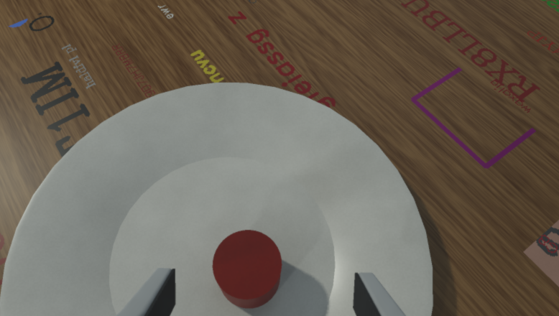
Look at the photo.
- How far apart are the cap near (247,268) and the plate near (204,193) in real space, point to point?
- The segment joining the cap near (247,268) and the plate near (204,193) has a length of 5.6cm.
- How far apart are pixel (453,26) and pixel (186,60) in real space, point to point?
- The segment joining pixel (453,26) and pixel (186,60) has a length of 17.8cm.
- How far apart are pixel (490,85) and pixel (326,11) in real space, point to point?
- The segment joining pixel (490,85) and pixel (326,11) has a length of 11.5cm.
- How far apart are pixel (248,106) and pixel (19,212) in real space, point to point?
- The segment joining pixel (248,106) and pixel (19,212) has a length of 12.9cm.
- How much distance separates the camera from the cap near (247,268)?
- The cap near (247,268) lies at roughly 16.0cm from the camera.
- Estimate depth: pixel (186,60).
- Pixel (186,60) sits 24.9cm from the camera.
